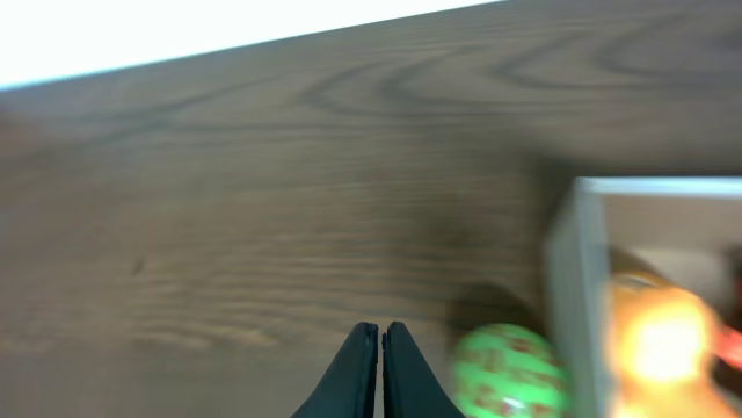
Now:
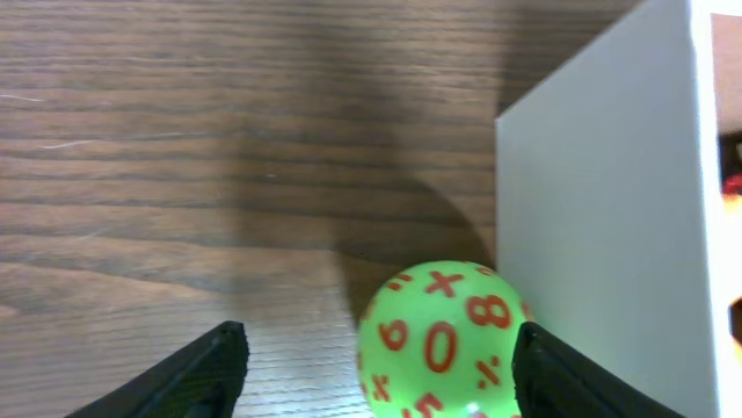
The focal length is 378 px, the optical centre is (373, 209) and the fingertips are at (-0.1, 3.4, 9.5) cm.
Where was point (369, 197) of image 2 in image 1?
[466, 291]
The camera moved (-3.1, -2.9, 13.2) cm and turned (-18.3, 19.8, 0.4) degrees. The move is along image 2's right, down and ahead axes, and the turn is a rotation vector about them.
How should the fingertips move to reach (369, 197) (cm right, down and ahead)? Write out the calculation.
Same point in image 1: (466, 291)
Lens distortion: small
With the camera's turn undone = (466, 291) rotated by (18.3, -19.8, -0.4) degrees = (332, 167)
Disparity in x = 332 − 369 = -37 px
Pixels from centre = 332 − 373 = -41 px
Depth = (focal length × move right − pixels from centre × move ahead) ÷ disparity = (378 × (-3.1) − (-41) × 13.2) ÷ (-37) = (-1171.8 − (-541.2)) ÷ (-37) = -630.6 ÷ (-37) = 17.0 cm
Right of the camera = (x − centre x) × depth ÷ focal length = (369 − 373) × 17.0 ÷ 378 = -0.2 cm
Down from the camera = (y − centre y) × depth ÷ focal length = (197 − 209) × 17.0 ÷ 378 = -0.5 cm
Offset = (right, down, depth) − fingertips = (-0.2, -0.5, 17.0) − (-0.1, 3.4, 9.5) = (-0.1, -3.9, 7.5) cm
Is that point where the fingertips would close? no
